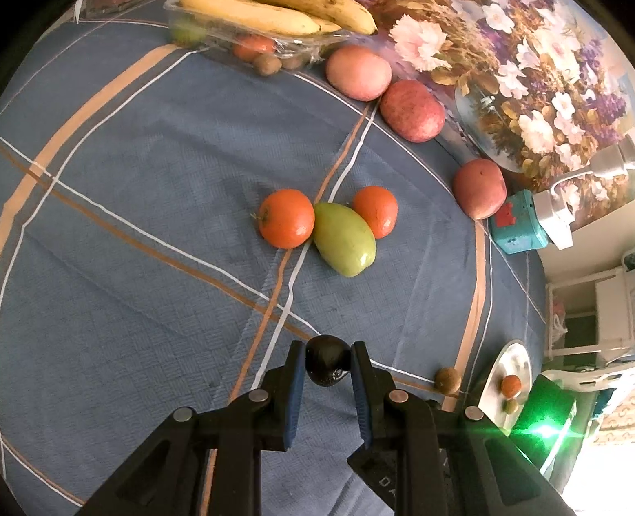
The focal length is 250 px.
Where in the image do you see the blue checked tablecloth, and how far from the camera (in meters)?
(116, 239), 0.116 meters

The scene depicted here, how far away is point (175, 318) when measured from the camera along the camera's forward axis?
12.4 centimetres

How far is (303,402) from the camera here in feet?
0.472

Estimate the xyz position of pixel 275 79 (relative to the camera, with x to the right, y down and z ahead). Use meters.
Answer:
(-0.042, -0.177, 0.200)

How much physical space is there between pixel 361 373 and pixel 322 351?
36 mm

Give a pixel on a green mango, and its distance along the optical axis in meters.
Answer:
(344, 238), 0.154 meters

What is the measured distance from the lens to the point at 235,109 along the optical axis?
6.77 inches

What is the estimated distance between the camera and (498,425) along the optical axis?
0.248 metres

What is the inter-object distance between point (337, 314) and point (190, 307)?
0.097 m

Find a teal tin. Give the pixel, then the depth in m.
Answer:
(518,222), 0.281 m

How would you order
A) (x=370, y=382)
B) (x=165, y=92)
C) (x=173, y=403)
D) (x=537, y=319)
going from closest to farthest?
(x=370, y=382), (x=173, y=403), (x=165, y=92), (x=537, y=319)

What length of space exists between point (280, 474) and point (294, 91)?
1.039 feet

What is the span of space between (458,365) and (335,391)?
0.152m

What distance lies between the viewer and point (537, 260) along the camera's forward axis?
0.459 metres

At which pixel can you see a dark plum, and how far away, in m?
(326, 360), 0.117 m

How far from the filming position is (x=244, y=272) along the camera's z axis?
0.486 feet

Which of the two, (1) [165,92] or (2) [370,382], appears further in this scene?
(1) [165,92]

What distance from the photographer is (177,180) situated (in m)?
0.141

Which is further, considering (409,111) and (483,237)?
(483,237)

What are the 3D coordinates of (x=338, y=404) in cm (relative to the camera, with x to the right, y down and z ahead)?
(1.4, 10.1, 15.4)

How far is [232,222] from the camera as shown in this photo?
152 millimetres
